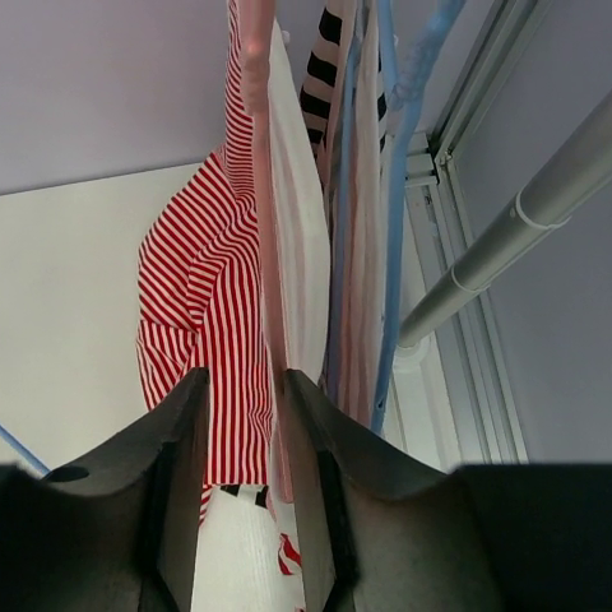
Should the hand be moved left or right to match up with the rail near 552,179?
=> right
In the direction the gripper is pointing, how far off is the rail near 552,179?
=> 6.6 centimetres
